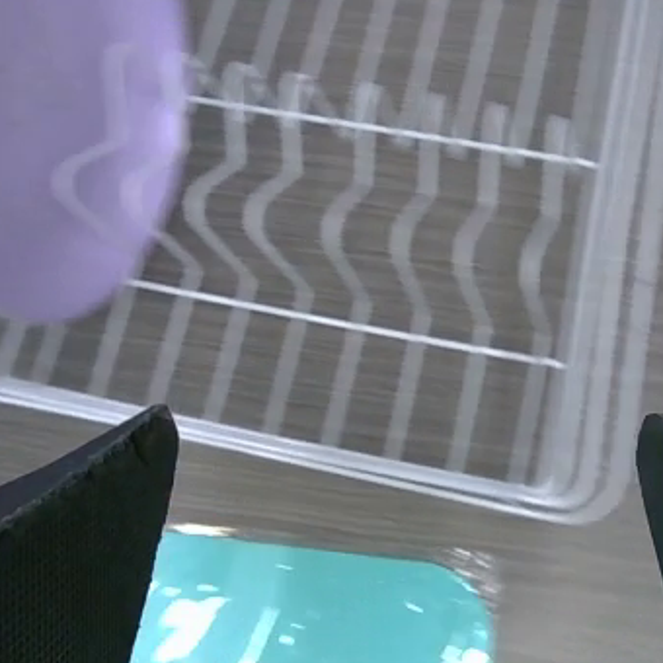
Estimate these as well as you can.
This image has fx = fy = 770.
Where would you grab the lavender plate at pixel [12, 80], its left or right side, to pull it in toward the middle of the image? Answer: right
Swinging the camera right or left would put the lavender plate at pixel [12, 80] closer to the centre of view. Which is it? Answer: left
Stitching this image onto the right end of a panorama, would the rack at pixel [626, 256] sit nearer the stitch line than the far edge? Answer: no
